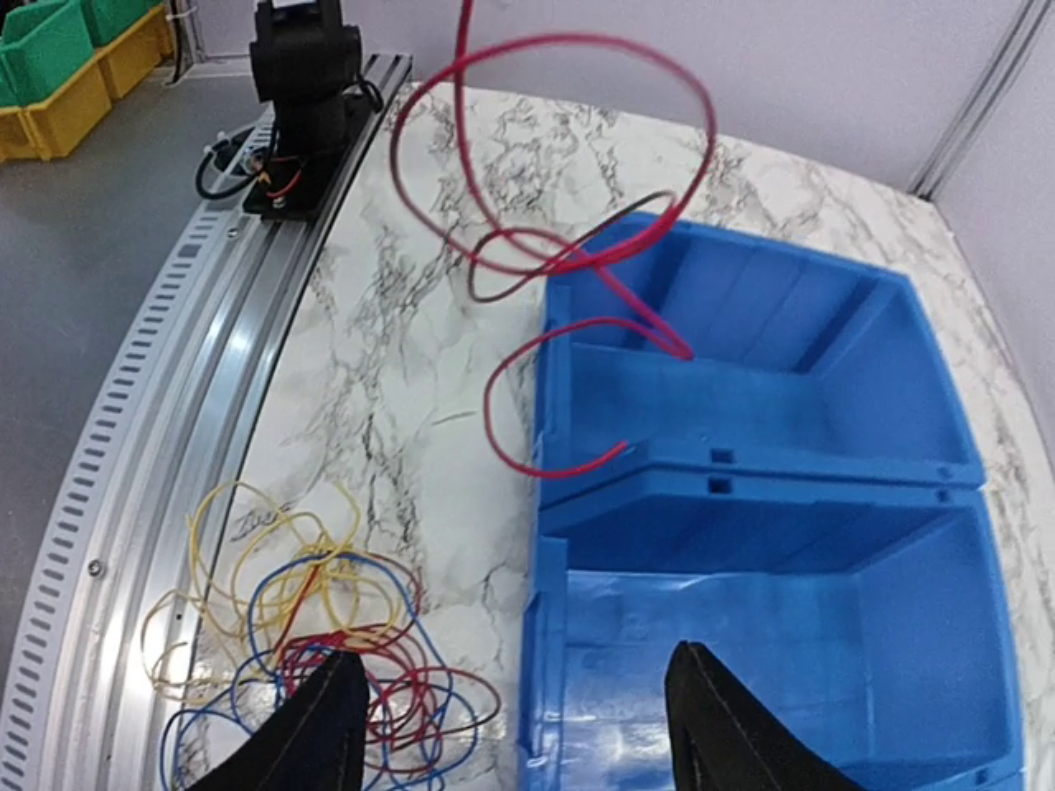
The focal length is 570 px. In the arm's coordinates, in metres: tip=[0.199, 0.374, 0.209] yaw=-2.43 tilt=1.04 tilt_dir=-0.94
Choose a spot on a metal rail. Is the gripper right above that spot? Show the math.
Metal rail: pixel (177, 404)
Where the gripper would land: (467, 707)
Offset right in the image ≈ -0.196 m
Offset up in the image ≈ 0.168 m
Image right, in the arm's axes = (cos(yaw), sin(yaw)) = (cos(-2.43), sin(-2.43)) = (-0.757, -0.653)
Image up, in the arm's axes = (-sin(yaw), cos(yaw)) = (0.653, -0.757)
Move = offset right · image right + offset up · image up = -0.196 · (-0.757, -0.653) + 0.168 · (0.653, -0.757) = (0.258, 0.001) m
Target = tip + move = (0.199, 0.374) + (0.258, 0.001) = (0.457, 0.375) m
Distance to move = √(0.258² + 0.001²) = 0.258 m
Lined up (within 0.02 m)? 0.258 ≥ 0.02, so no
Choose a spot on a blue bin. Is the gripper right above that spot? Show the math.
Blue bin: pixel (815, 378)
Where the gripper would land: (467, 707)
Offset right in the image ≈ 0.254 m
Offset up in the image ≈ 0.212 m
Image right, in the arm's axes = (cos(yaw), sin(yaw)) = (cos(-2.43), sin(-2.43)) = (-0.757, -0.653)
Image up, in the arm's axes = (-sin(yaw), cos(yaw)) = (0.653, -0.757)
Move = offset right · image right + offset up · image up = 0.254 · (-0.757, -0.653) + 0.212 · (0.653, -0.757) = (-0.054, -0.326) m
Target = tip + move = (0.199, 0.374) + (-0.054, -0.326) = (0.145, 0.048) m
Distance to move = √((-0.054)² + (-0.326)²) = 0.330 m
Lined up (within 0.02 m)? 0.330 ≥ 0.02, so no
